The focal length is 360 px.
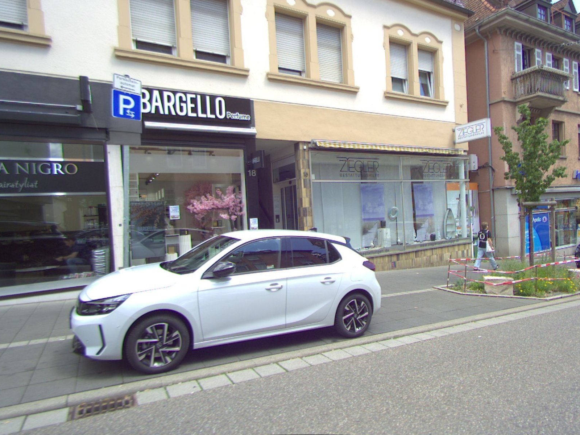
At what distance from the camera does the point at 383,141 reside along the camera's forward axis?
11.1 metres

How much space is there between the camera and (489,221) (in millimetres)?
14734

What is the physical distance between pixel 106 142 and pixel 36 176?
4.55ft

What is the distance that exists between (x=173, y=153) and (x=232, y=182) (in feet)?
6.94

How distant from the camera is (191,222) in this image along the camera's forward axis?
12.7 meters

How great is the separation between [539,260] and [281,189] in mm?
7499

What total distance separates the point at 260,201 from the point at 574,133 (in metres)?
16.5

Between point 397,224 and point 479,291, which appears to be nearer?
point 479,291

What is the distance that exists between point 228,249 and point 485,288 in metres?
6.36

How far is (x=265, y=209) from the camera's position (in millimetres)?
12096

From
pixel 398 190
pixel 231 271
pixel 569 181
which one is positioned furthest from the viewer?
pixel 569 181

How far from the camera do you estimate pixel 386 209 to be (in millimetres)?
12172

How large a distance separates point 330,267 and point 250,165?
5.02 meters

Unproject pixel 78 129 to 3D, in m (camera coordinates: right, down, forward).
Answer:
(-4.28, -1.71, 7.54)

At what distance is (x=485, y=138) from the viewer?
14.7 metres

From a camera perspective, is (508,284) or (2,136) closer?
(2,136)

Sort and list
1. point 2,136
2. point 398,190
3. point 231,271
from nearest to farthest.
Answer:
point 231,271
point 2,136
point 398,190

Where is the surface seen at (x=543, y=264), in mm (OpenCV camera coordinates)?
(6333, 1133, 8554)

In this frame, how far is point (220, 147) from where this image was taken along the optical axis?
930 cm

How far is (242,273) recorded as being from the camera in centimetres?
428

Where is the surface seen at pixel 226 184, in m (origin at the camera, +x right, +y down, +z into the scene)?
(-1.64, -0.82, 9.42)

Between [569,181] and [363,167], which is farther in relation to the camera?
[569,181]

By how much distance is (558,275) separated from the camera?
8217 mm
